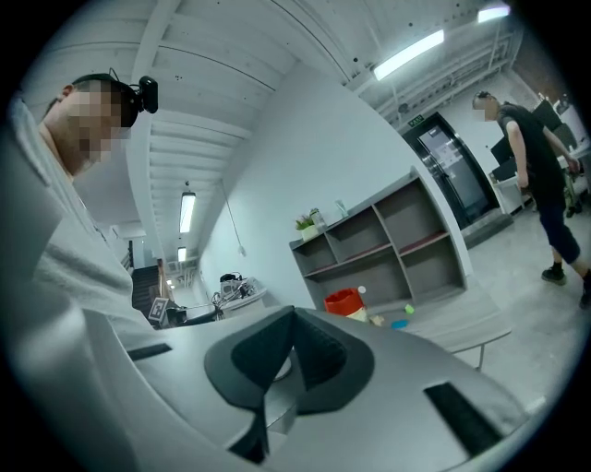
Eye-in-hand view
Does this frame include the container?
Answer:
Yes
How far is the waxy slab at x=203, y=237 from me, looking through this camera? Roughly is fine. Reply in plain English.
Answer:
The camera can't see the waxy slab from here.
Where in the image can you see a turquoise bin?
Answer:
No turquoise bin in view, so I can't say.
